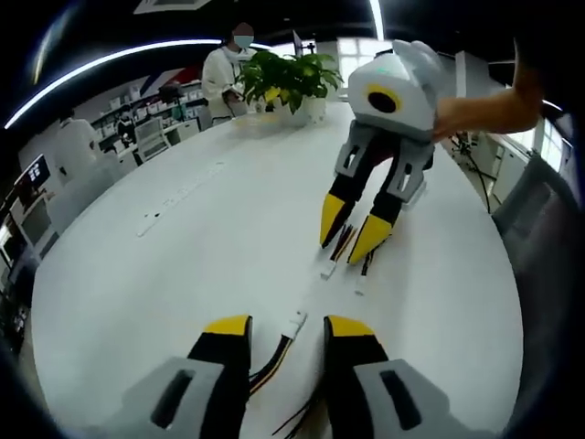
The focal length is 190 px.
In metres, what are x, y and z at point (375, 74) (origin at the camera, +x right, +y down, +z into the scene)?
(0.062, -0.114, 0.101)

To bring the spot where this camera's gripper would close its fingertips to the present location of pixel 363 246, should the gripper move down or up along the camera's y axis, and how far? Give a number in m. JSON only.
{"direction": "up", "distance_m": 0.033}

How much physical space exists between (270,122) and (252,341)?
0.632 meters

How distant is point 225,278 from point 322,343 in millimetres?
114

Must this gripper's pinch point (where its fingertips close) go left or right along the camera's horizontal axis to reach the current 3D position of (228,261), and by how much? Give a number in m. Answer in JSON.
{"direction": "left", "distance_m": 0.067}

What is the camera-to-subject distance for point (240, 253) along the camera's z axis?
20.9cm

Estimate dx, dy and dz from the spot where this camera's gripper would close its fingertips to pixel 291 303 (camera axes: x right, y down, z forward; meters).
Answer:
(0.002, 0.017, 0.035)

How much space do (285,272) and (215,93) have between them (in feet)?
4.981

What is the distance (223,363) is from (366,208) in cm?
24.3

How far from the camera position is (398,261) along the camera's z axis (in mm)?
178

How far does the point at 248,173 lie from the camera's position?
373mm

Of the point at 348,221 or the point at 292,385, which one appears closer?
the point at 292,385

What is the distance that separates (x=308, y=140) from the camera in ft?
1.677

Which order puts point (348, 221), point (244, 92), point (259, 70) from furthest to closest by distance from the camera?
point (244, 92) → point (259, 70) → point (348, 221)

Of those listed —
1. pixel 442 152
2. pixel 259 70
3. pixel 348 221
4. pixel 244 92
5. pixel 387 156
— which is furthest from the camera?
pixel 244 92

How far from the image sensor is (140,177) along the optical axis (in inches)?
20.17

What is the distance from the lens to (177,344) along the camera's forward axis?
12.8cm

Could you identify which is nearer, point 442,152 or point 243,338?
point 243,338

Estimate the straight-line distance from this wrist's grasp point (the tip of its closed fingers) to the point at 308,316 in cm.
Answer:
3.8

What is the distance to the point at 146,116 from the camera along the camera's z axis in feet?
11.468

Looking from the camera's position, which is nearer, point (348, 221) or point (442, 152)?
point (348, 221)

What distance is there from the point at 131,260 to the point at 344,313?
0.295m

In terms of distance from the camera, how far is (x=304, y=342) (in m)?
0.131

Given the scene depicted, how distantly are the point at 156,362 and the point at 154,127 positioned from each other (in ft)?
10.355

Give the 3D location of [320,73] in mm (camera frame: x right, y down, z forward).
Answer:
(95, -514, 496)

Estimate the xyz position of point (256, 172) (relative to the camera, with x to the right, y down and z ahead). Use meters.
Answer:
(-0.071, -0.107, 0.369)

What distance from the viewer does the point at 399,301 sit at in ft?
0.475
